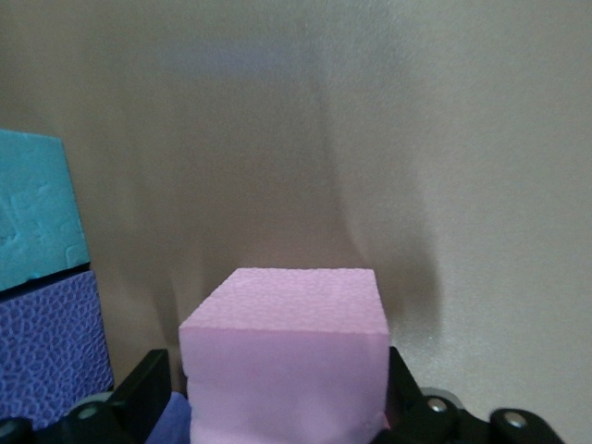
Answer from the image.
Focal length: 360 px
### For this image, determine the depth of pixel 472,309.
5.9 inches.

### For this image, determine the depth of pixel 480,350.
6.0 inches.

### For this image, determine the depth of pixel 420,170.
5.8 inches.

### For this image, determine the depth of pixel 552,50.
5.3 inches.

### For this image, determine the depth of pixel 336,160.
5.9 inches.

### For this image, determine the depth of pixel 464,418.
4.0 inches.

